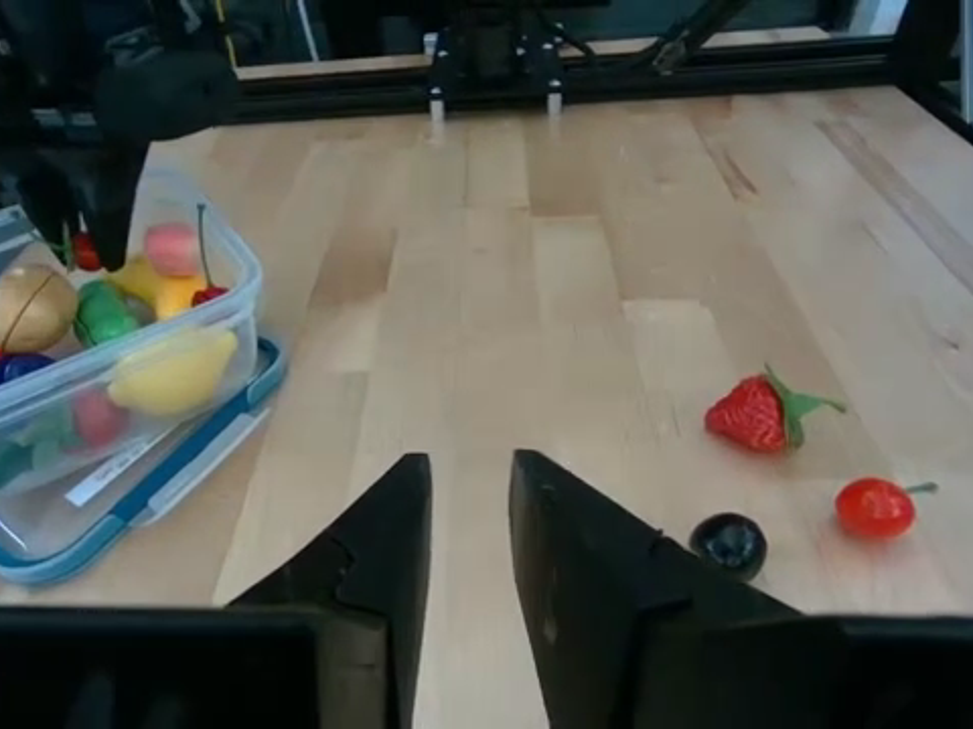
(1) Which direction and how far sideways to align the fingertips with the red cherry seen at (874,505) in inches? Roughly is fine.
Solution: That's 6 in to the right.
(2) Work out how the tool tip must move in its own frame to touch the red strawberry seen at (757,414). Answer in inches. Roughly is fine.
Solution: It's 5 in to the right, 2 in down and 6 in forward.
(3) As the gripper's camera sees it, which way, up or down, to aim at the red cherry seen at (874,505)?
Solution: The gripper should go down.
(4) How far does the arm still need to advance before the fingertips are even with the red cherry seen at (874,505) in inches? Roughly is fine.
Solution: That'd be 5 in.
